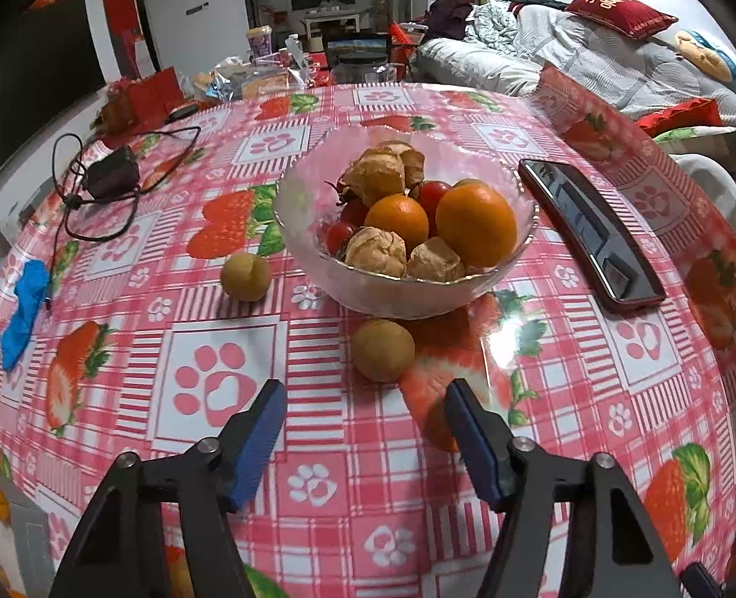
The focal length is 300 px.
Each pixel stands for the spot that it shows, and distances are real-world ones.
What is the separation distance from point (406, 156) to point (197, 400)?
0.170 m

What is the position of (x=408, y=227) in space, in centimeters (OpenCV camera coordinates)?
(1.9, -3.3, 13.5)

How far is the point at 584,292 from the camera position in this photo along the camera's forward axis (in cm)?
15.3

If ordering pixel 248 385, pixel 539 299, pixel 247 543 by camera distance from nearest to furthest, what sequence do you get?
pixel 247 543
pixel 248 385
pixel 539 299

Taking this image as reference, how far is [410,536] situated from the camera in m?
0.089

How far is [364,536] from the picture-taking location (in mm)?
90

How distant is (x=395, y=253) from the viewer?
0.115 metres

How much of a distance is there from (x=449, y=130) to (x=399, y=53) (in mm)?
2050

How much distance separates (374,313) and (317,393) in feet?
0.141

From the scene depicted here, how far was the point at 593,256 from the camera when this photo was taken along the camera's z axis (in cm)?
15.8

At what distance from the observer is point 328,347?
0.456 ft

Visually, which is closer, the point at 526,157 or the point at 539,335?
the point at 539,335

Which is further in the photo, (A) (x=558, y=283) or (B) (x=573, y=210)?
(B) (x=573, y=210)

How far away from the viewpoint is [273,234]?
7.25 inches

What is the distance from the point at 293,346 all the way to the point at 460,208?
0.097m

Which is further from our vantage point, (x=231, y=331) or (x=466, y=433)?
(x=231, y=331)

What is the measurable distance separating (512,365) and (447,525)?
78 mm

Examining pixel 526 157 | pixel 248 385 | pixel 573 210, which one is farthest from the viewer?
pixel 526 157

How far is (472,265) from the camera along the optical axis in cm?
11.6

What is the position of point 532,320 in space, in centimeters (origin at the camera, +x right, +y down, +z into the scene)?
(8.7, 1.1, 14.3)

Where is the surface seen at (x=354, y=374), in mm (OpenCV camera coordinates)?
(-6, 34, 131)

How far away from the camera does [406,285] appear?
0.101 m

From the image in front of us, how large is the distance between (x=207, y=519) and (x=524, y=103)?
1.794ft
